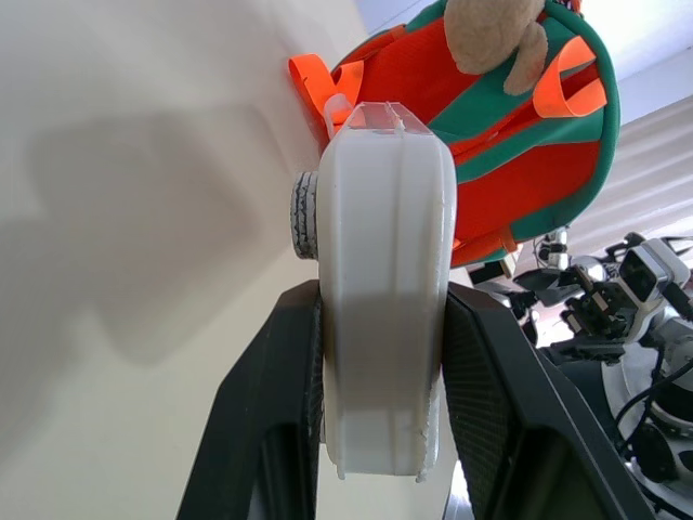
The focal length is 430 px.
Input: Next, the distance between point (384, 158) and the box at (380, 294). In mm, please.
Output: I get 26 millimeters.
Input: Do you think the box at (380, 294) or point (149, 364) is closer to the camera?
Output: I'd say the box at (380, 294).
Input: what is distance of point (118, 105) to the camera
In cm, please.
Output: 17.0 centimeters, roughly.
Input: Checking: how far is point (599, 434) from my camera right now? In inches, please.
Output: Close to 2.4 inches.
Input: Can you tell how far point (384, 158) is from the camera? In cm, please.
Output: It's roughly 8.2 centimeters from the lens.
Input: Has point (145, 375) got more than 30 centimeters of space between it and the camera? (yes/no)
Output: No
